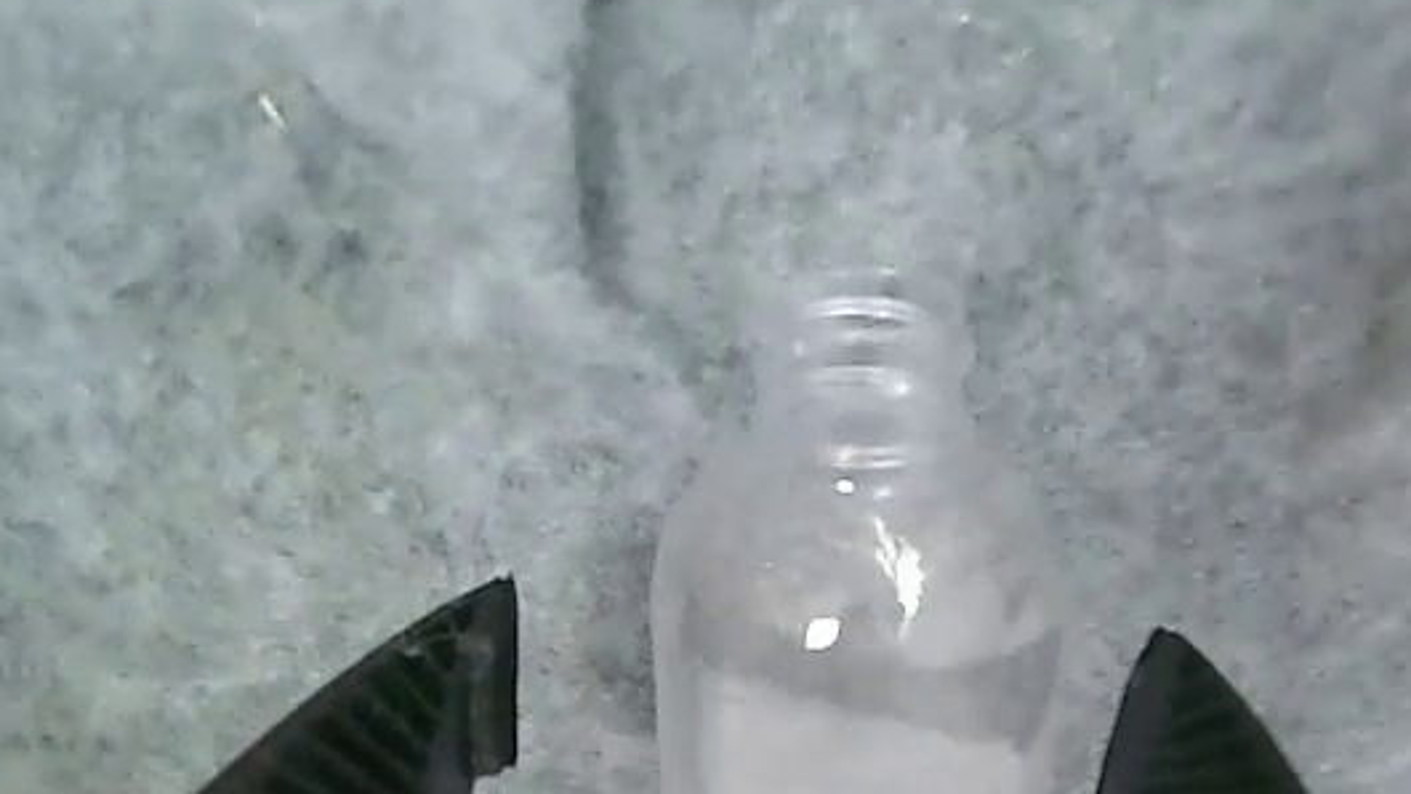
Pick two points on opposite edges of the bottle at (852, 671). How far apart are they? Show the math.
Actual size ≈ 5.0 cm
Edge pixels: (656, 671), (1055, 671)
Apparent size = 1055 - 656 = 399 px
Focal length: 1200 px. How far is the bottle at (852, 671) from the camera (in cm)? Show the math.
Distance from the camera = focal length · actual size / apparent size = 1200 · 5.0 / 399 = 15.0 cm
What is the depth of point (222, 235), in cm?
13.2
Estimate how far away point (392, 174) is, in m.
0.128
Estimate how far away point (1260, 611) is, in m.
0.150
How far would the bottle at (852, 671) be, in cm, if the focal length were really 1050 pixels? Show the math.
Distance from the camera = focal length · actual size / apparent size = 1050 · 5.0 / 399 = 13.2 cm
